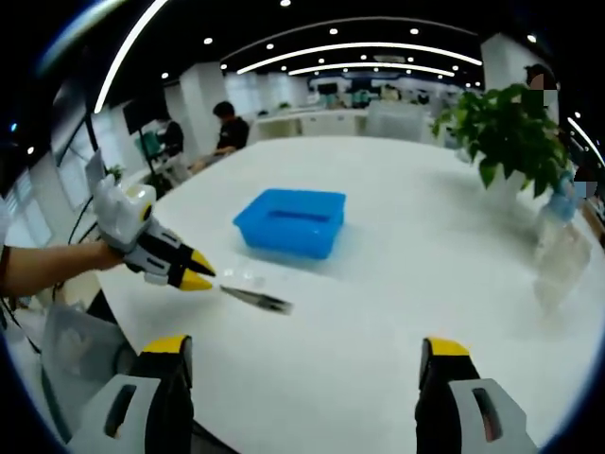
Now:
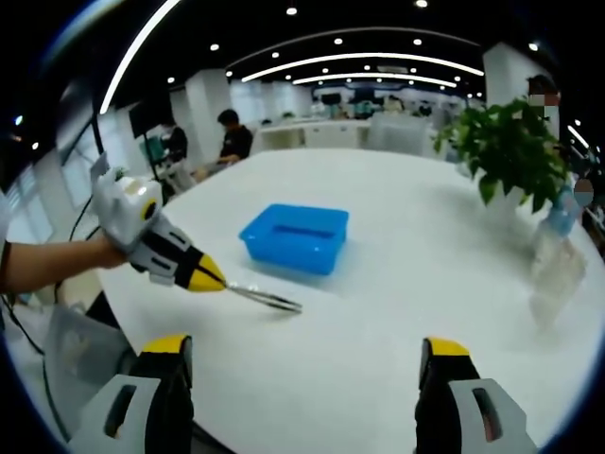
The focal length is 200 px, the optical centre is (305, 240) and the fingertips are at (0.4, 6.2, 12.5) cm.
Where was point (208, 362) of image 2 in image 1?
[204, 358]
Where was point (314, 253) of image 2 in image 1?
[310, 238]
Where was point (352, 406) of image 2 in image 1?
[352, 399]
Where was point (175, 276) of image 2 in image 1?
[168, 275]
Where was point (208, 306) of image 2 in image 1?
[202, 301]
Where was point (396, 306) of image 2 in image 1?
[395, 292]
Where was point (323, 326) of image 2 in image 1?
[321, 314]
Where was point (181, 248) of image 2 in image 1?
[173, 245]
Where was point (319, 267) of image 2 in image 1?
[315, 250]
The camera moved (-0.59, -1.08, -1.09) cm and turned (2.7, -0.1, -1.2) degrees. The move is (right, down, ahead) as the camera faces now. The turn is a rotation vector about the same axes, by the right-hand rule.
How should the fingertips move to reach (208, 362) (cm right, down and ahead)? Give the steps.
In image 1: (204, 358)
Lens distortion: too large to triangulate
Depth by eye ≈ 21.0 cm
Right of the camera ≈ -13.1 cm
Down from the camera ≈ 16.4 cm
Offset = (right, down, depth) - fingertips = (-13.1, 16.4, 21.0) - (0.4, 6.2, 12.5) = (-13.5, 10.2, 8.5) cm
Between the fingers? no
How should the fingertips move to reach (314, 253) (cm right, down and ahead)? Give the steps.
In image 1: (310, 238)
Lens distortion: small
Without the rotation = (310, 238) rotated by (-2.7, 0.1, 1.2) degrees = (310, 248)
Shift in y = 248 - 253 = -5 px, too small to triangulate
Depth by eye ≈ 28.7 cm
Right of the camera = (x - centre x) × depth / focal length = (314 - 305) × 28.7 / 200 = 1.3 cm
Down from the camera = (y - centre y) × depth / focal length = (253 - 240) × 28.7 / 200 = 1.9 cm
Offset = (right, down, depth) - fingertips = (1.3, 1.9, 28.7) - (0.4, 6.2, 12.5) = (0.9, -4.3, 16.2) cm
Between the fingers? no
